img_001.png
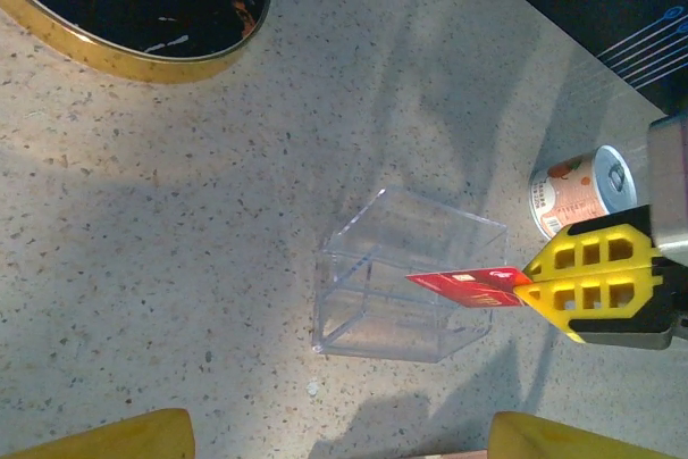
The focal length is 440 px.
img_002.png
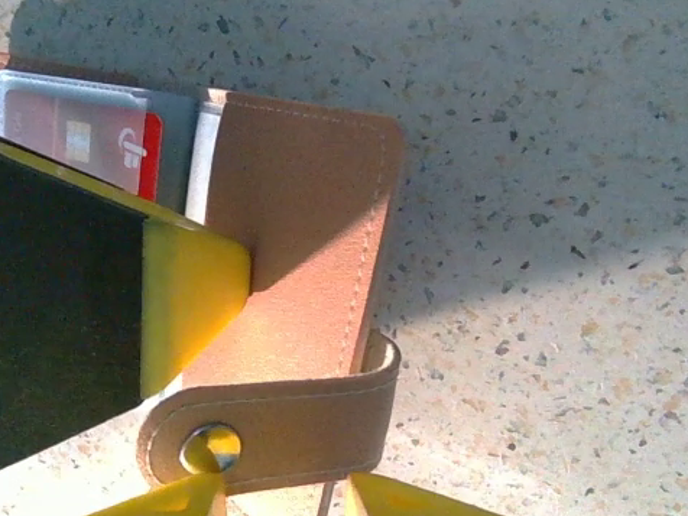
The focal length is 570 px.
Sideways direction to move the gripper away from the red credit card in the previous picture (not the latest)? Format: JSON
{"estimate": "left"}

